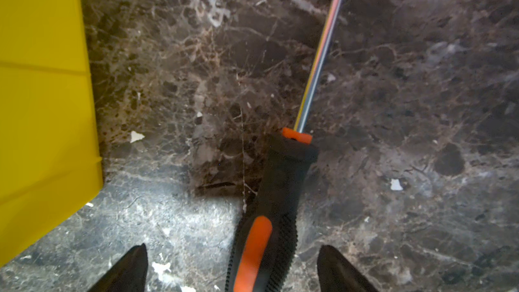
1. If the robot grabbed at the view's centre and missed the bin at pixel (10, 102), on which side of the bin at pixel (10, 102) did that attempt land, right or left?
Right
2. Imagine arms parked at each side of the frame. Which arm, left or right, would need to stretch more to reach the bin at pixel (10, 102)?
Right
